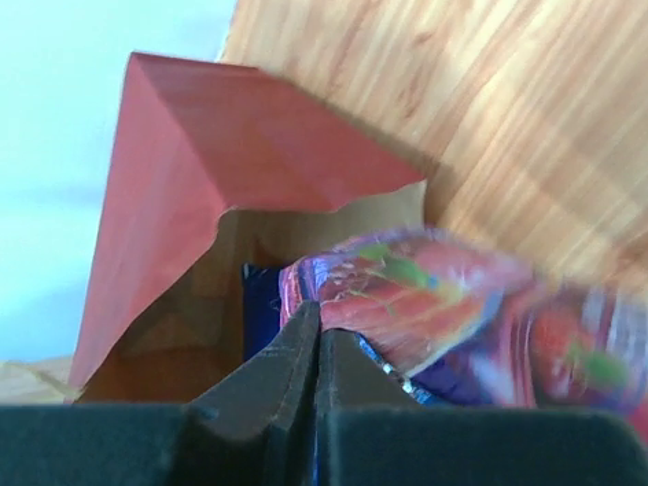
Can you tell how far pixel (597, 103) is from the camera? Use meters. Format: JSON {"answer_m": 0.240}
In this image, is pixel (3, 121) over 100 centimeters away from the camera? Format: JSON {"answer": false}
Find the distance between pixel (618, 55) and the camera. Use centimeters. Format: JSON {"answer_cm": 23.1}
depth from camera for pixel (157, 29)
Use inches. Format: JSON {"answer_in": 20.8}
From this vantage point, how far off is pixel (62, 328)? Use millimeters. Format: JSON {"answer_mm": 789}
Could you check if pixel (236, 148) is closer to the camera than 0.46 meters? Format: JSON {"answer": true}
